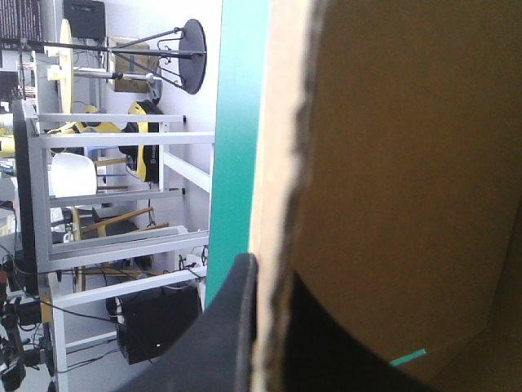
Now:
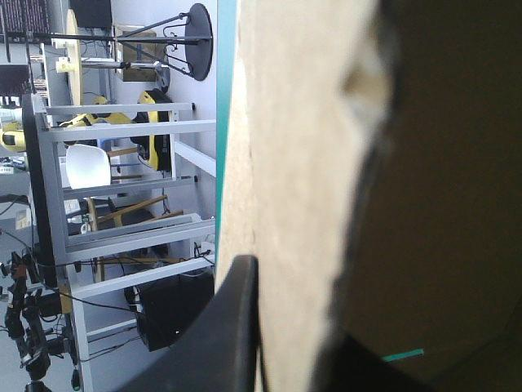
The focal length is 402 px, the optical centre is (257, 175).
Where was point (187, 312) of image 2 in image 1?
[169, 325]
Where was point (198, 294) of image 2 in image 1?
[181, 307]
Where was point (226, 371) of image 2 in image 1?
on the gripper
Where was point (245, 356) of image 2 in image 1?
on the gripper
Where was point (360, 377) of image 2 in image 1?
on the gripper
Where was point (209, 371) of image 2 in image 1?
on the gripper
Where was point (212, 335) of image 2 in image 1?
on the gripper
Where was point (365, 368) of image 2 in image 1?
on the gripper
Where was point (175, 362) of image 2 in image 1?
on the gripper
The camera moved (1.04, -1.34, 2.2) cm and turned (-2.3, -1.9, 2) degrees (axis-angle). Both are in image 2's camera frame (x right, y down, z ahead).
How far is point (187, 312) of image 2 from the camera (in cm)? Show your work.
In image 1: (169, 325)
Lens distortion: small
Without the rotation = (169, 325) rotated by (2.3, 1.9, -2) degrees = (189, 309)
Parallax in y = 309 - 312 = -3 px, too small to triangulate
Depth by eye ≈ 246.6 cm
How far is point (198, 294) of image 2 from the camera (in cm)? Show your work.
In image 1: (181, 307)
Lens distortion: small
Without the rotation = (181, 307) rotated by (2.3, 1.9, -2) degrees = (200, 291)
Parallax in y = 291 - 294 = -3 px, too small to triangulate
Depth by eye ≈ 250.7 cm
